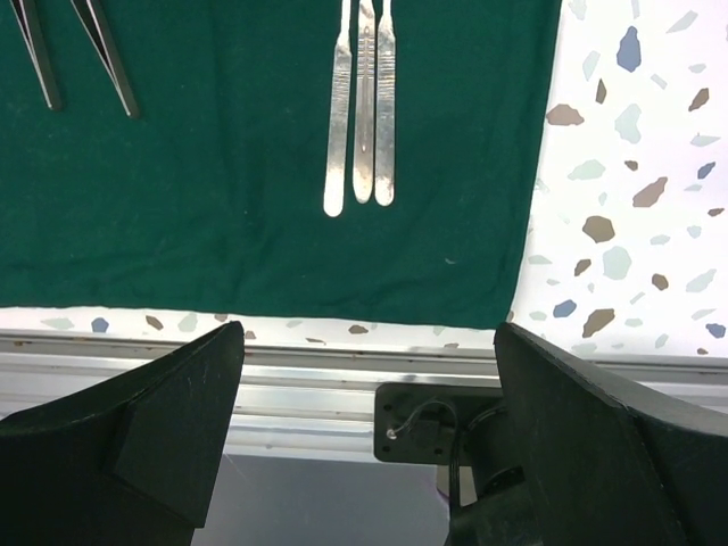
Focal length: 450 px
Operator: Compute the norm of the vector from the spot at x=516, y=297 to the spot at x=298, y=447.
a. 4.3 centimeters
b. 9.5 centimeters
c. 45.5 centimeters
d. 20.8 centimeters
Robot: d. 20.8 centimeters
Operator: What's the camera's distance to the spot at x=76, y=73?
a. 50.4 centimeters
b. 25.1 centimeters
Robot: b. 25.1 centimeters
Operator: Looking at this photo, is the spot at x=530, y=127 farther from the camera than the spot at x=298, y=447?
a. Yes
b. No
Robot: b. No
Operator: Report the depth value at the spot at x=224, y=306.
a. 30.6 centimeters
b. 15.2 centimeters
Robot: a. 30.6 centimeters
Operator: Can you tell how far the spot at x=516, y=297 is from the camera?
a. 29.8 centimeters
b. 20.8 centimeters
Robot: a. 29.8 centimeters
